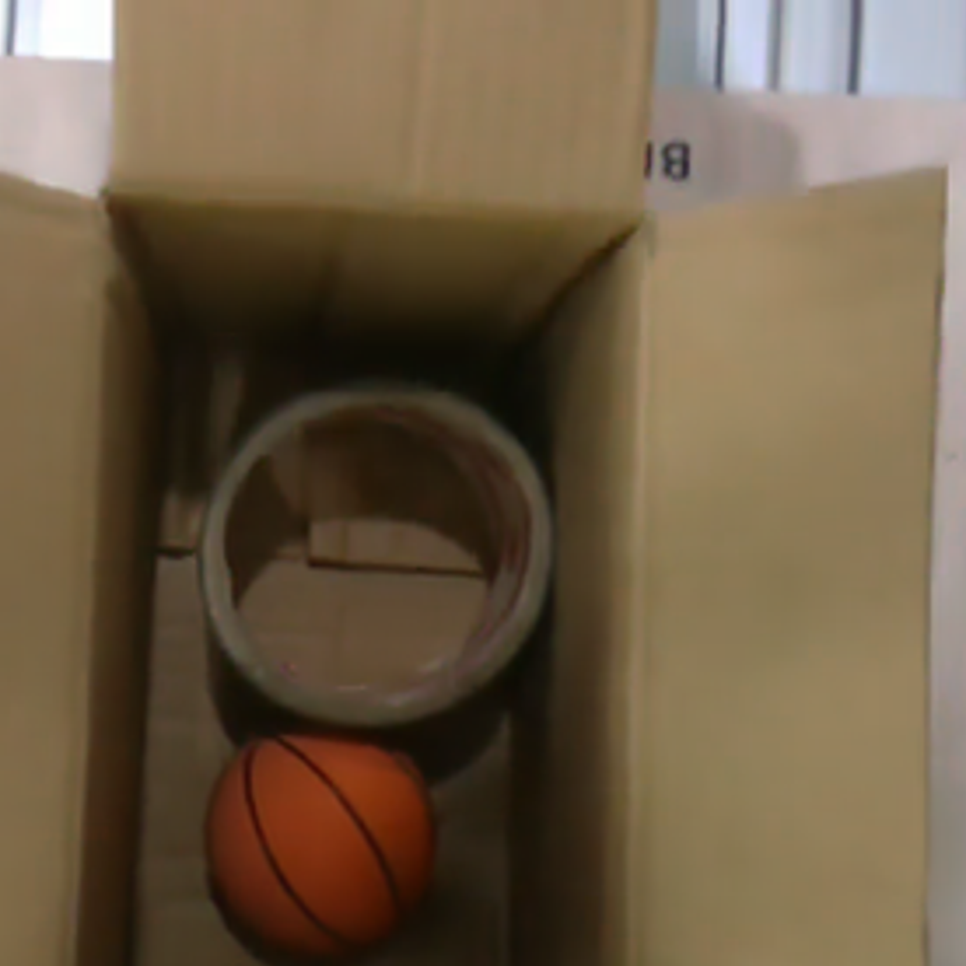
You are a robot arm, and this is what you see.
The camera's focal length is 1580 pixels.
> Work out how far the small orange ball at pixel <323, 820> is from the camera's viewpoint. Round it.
around 39 centimeters
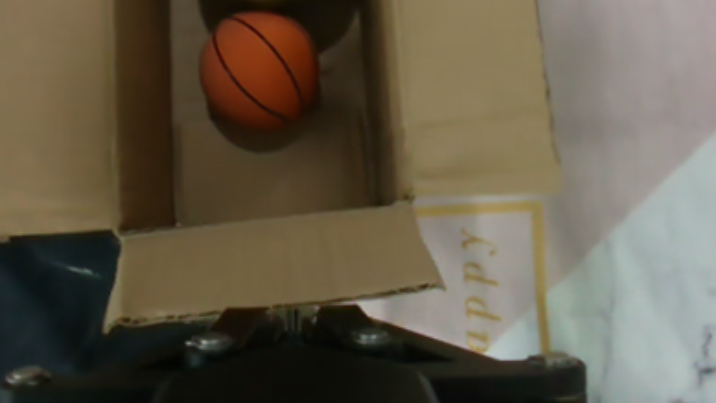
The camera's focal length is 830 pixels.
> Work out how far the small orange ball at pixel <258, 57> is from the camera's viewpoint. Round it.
around 39 centimeters
